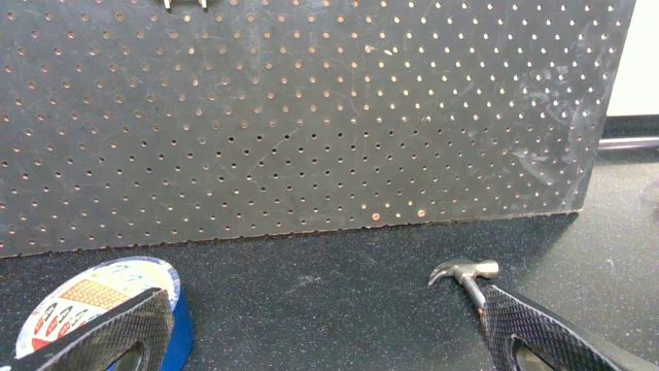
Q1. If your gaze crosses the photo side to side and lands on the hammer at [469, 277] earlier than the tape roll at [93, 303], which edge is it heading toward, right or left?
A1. left

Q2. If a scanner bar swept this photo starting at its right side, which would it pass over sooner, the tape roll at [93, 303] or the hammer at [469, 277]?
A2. the hammer

